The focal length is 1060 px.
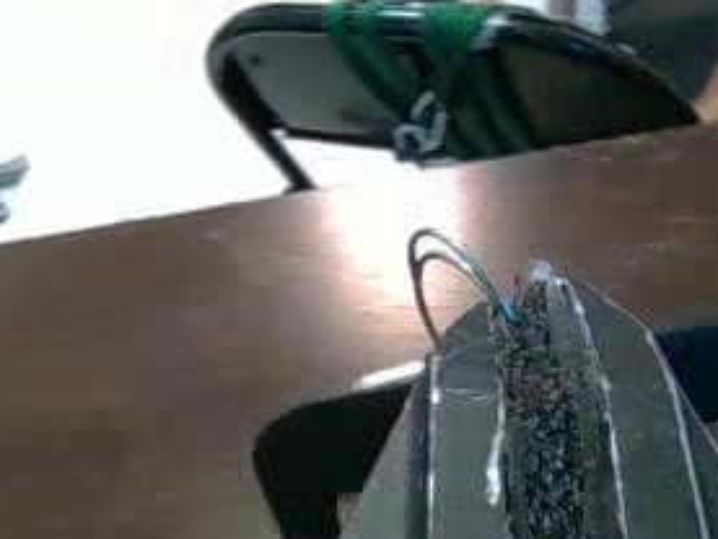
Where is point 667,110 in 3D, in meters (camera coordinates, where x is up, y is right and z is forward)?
(0.114, 0.221, 0.740)

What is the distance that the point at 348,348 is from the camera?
0.499 metres

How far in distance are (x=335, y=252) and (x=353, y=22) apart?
284 millimetres

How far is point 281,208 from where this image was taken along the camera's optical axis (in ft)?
2.024

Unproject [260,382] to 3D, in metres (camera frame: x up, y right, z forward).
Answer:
(-0.051, -0.045, 0.490)

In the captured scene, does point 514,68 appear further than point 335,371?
Yes

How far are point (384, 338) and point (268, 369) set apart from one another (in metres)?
0.056

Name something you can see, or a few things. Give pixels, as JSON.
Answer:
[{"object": "thin bent wire", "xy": [454, 263]}]

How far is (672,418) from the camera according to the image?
8.2 centimetres

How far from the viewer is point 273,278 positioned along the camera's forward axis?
55.7 centimetres

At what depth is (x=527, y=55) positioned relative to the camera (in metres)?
0.750

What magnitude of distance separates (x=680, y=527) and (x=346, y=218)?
0.524 metres

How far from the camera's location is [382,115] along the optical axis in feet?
2.770

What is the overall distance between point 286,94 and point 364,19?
0.132 meters

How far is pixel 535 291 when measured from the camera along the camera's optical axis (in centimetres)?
10.3

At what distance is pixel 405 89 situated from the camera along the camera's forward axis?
2.638ft

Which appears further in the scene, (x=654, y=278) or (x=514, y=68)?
(x=514, y=68)
